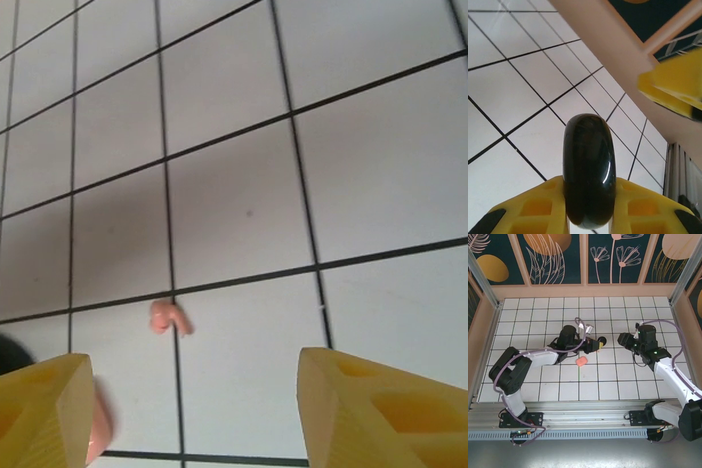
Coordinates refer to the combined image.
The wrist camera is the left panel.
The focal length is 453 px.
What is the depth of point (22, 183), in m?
0.43
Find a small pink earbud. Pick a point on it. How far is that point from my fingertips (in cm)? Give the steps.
Where the fingertips would meet: pixel (193, 375), depth ~ 9.3 cm
Small pink earbud: pixel (170, 316), depth ~ 29.6 cm
Ahead = object depth - fingertip depth = 29.6 - 9.3 = 20.3 cm
Right of the fingertips ~ -1.0 cm
Down from the fingertips ~ 3.6 cm
Distance = sqrt(ahead**2 + right**2 + down**2) = sqrt(20.3**2 + (-1.0)**2 + 3.6**2) = 20.6 cm
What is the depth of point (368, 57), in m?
0.27
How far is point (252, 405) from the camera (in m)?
0.26
